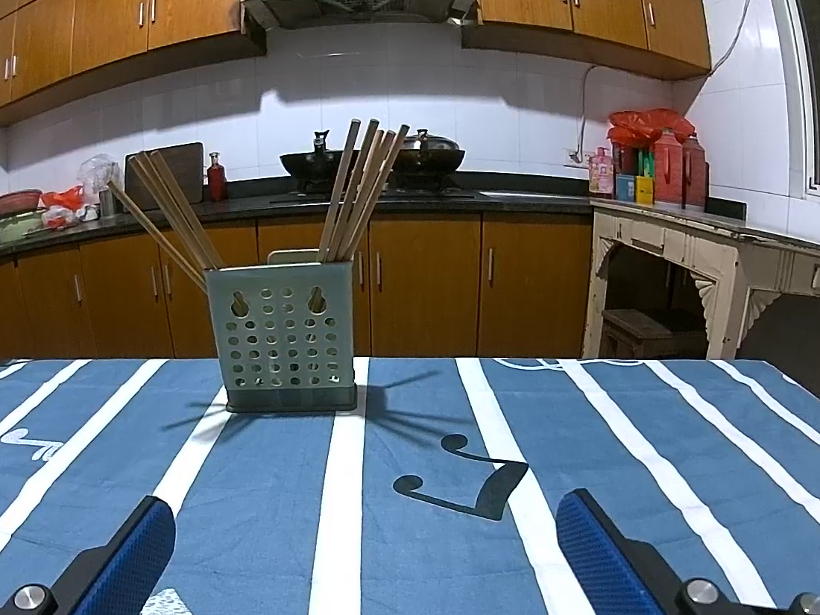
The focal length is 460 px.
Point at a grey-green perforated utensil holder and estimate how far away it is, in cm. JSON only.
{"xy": [282, 320], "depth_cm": 40.9}
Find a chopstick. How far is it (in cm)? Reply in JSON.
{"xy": [133, 209], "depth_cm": 35.1}
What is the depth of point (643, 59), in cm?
144.3
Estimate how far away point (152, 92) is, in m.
1.797
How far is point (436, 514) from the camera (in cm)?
30.3
